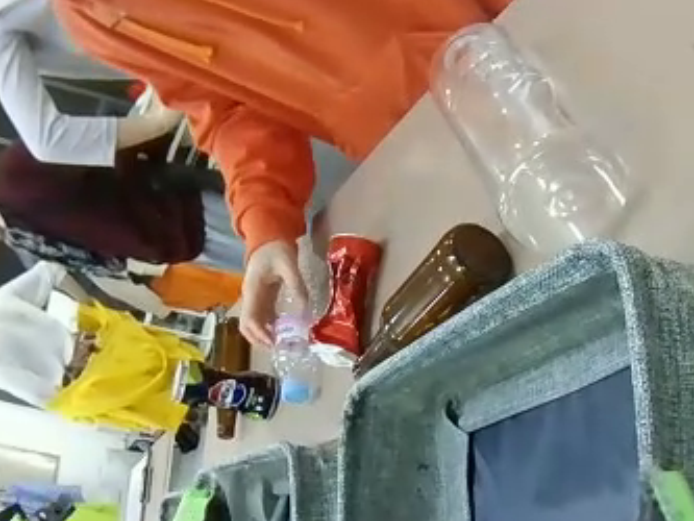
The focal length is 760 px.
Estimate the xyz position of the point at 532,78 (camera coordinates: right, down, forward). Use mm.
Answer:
(135, -136, 538)

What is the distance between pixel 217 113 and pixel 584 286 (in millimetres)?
644

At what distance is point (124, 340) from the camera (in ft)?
8.833

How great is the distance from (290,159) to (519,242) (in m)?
0.427

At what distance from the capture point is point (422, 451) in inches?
20.91

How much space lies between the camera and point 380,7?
2.537 feet

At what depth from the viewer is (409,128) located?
0.766m

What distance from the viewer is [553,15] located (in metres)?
0.554

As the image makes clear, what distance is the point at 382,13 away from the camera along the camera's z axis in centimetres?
77.9

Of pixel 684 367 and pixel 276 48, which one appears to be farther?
pixel 276 48

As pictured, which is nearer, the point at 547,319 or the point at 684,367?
the point at 684,367

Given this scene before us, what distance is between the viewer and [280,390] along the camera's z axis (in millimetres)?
968

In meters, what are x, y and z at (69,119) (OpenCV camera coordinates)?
(-0.472, -0.240, 1.213)

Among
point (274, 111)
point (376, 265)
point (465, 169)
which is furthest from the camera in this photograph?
point (274, 111)

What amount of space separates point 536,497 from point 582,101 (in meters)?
0.266

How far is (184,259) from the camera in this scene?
2.415 m

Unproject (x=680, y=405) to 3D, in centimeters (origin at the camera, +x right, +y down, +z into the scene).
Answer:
(13.1, 5.7, 27.4)

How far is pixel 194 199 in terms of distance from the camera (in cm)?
238.7

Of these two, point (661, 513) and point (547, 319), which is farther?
point (547, 319)

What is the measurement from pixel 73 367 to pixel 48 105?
1.558m

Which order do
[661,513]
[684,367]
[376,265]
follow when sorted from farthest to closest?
[376,265]
[684,367]
[661,513]

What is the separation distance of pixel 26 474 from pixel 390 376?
20.191 feet

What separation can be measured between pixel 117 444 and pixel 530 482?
6.196 m
